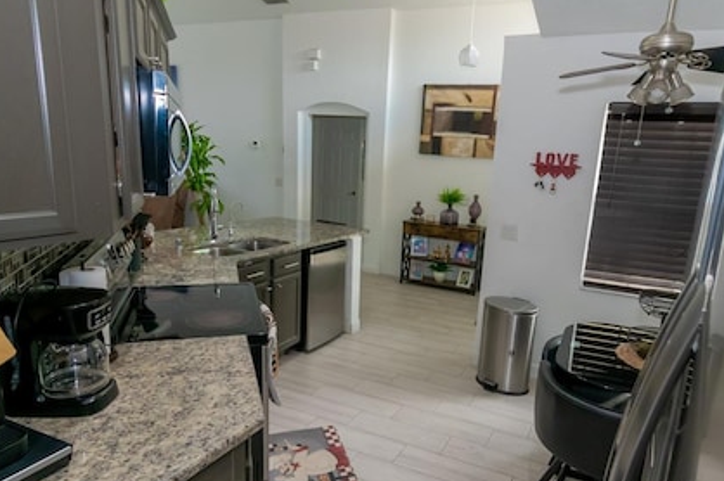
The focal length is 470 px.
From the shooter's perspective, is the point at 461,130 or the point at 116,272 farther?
the point at 461,130

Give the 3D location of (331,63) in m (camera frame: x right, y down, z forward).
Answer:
(-0.35, -2.19, 5.98)

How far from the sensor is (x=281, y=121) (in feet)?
21.6

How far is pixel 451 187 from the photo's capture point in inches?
224

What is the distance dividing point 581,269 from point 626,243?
0.33 m

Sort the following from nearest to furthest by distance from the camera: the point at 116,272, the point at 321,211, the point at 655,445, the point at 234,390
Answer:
the point at 655,445, the point at 234,390, the point at 116,272, the point at 321,211

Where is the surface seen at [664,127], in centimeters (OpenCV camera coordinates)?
(190, -70, 284)

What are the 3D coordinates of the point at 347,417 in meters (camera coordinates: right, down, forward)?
(-0.08, 1.09, 2.81)

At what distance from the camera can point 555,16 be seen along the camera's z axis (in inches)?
107

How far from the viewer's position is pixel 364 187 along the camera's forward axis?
6123 millimetres

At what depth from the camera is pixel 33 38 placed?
0.91 m

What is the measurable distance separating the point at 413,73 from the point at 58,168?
519cm

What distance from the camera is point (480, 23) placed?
17.2 feet

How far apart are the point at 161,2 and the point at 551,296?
2.85m

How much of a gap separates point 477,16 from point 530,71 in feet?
8.32

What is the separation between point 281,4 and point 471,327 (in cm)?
440

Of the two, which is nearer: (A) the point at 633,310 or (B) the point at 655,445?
(B) the point at 655,445

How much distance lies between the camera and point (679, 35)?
154 centimetres

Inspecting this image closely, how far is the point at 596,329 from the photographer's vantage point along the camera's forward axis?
7.77 ft

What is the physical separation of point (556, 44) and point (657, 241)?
1.44 metres

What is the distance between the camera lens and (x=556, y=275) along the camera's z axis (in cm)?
319

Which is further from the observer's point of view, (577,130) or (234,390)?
(577,130)

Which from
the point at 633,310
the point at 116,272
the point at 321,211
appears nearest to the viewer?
the point at 116,272
